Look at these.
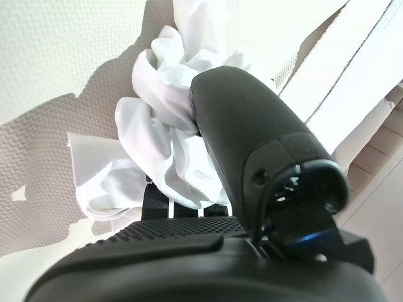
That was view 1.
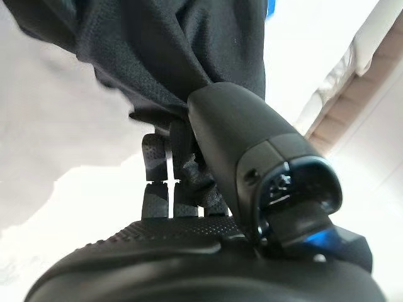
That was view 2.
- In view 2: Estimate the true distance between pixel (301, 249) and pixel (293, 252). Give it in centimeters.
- 0.2 centimeters
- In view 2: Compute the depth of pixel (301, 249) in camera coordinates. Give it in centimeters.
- 4.9 centimeters
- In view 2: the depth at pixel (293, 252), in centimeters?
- 4.9 centimeters
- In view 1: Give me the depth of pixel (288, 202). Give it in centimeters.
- 5.6 centimeters
